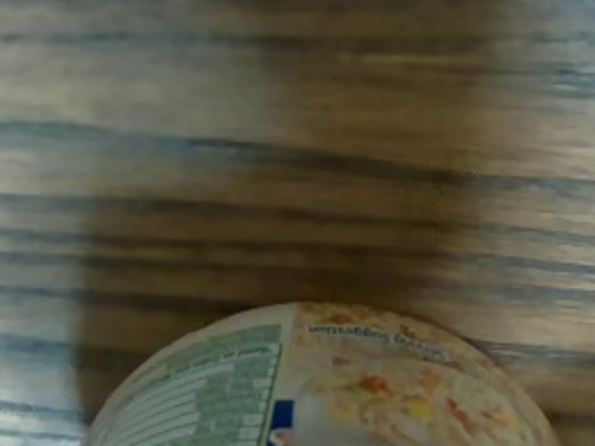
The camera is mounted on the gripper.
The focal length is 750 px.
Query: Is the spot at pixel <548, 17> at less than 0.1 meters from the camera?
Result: Yes.
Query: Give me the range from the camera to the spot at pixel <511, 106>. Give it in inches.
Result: 3.3 inches.
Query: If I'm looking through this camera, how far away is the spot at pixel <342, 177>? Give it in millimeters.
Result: 89 millimeters.
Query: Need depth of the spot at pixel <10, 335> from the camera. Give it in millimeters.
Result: 101 millimeters.
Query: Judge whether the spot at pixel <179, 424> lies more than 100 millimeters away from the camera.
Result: No.
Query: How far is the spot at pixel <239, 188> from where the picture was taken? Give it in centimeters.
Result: 9.1 centimeters.
